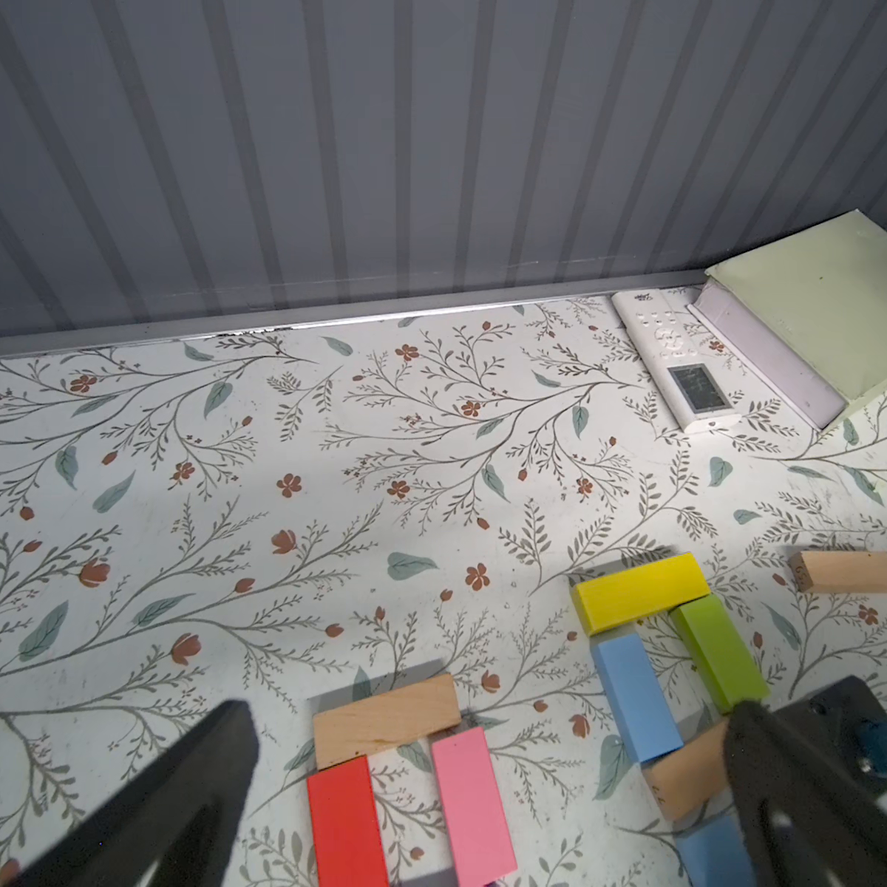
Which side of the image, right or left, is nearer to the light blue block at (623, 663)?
right
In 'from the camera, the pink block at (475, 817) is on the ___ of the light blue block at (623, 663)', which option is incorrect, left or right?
right
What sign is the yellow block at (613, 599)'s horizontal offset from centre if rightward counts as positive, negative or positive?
positive
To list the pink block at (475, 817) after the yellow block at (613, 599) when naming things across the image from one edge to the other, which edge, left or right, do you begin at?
right
